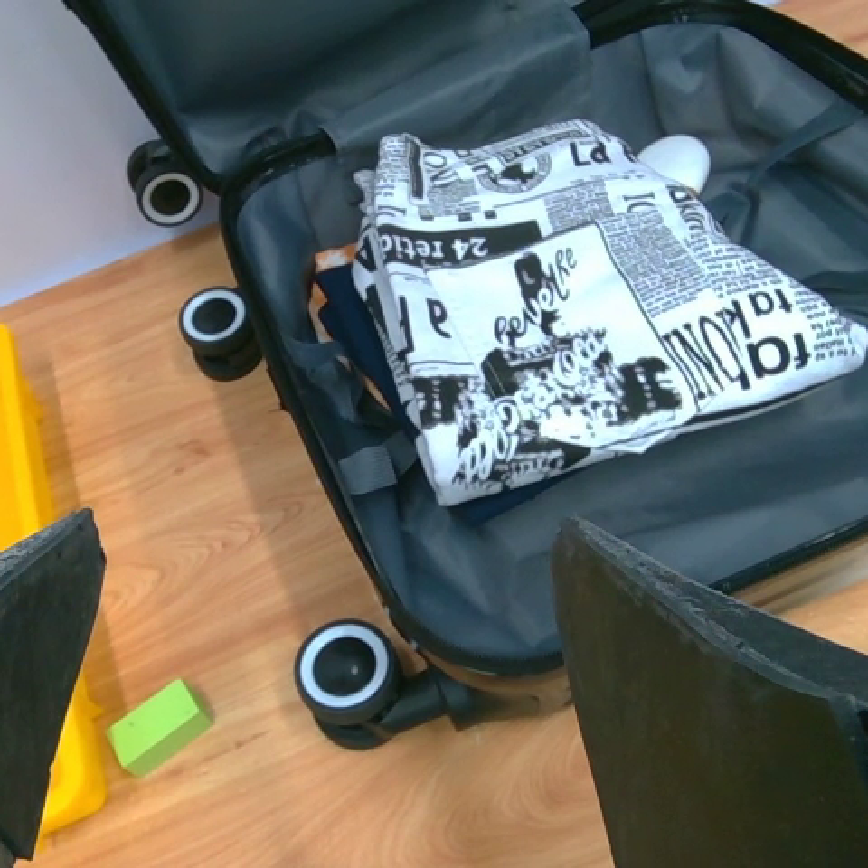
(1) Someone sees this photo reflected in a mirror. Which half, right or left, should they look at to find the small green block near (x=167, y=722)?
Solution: Right
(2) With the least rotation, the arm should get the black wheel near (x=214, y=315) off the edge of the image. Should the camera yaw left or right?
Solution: Right
